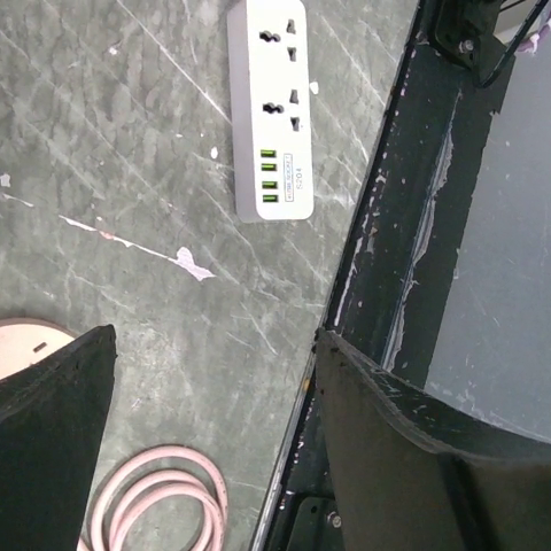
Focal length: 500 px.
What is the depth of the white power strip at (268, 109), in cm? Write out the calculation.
Actual size: about 5.6 cm
Opposite edges: (232, 111), (309, 108)
Size in the image = sqrt((309 - 232)^2 + (111 - 108)^2) = 77 px
Distance = focal length * actual size / size in the image = 500 * 5.6 / 77 = 36.4 cm
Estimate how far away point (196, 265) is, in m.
0.36
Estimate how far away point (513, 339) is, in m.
0.52
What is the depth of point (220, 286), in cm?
36.9
